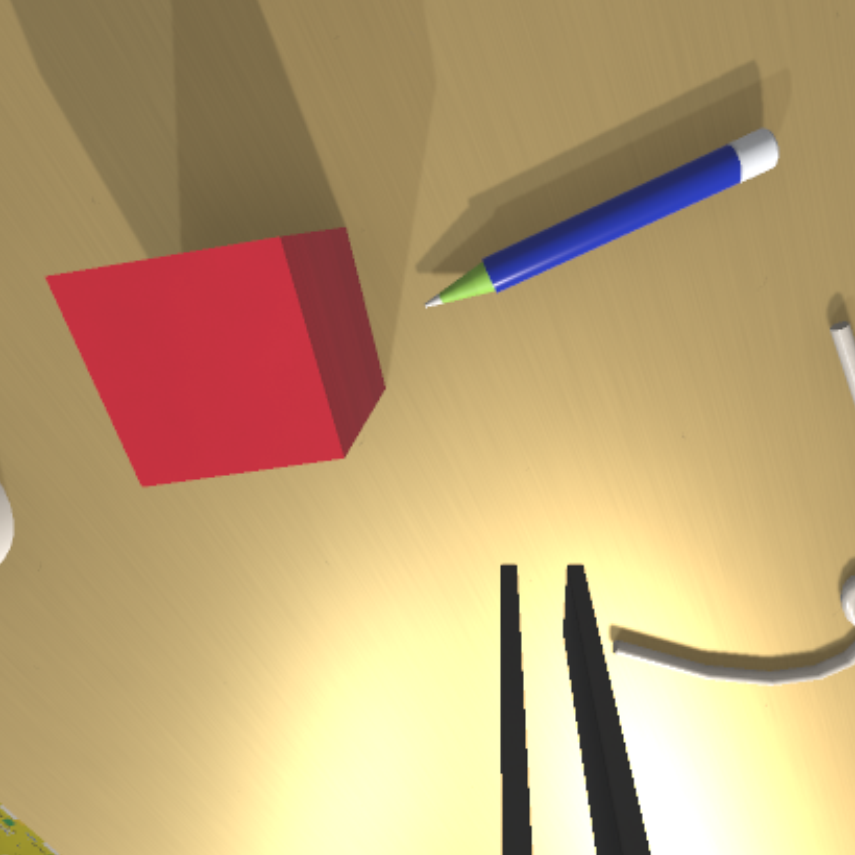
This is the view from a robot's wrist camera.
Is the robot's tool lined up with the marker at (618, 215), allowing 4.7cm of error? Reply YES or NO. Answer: NO.
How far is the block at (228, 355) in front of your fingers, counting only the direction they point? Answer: 3.8cm ahead.
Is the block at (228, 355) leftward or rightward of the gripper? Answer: From what I can see, left.
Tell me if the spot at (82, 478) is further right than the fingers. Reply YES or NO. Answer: NO.
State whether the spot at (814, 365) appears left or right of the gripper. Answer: From what I can see, right.
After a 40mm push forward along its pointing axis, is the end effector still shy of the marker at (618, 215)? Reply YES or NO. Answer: YES.
